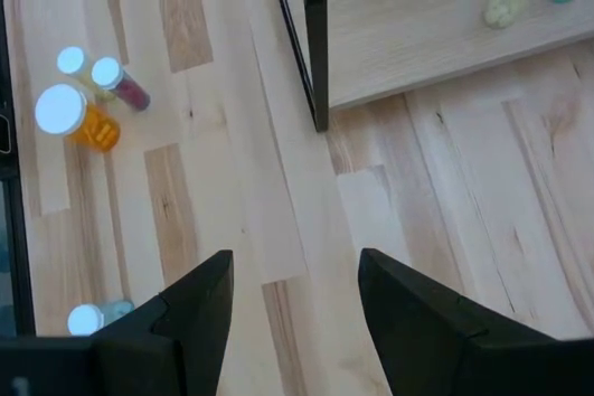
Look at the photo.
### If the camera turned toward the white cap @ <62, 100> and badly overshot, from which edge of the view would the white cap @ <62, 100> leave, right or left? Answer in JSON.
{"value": "right"}

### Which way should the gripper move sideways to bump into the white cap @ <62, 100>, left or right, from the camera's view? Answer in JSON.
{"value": "left"}

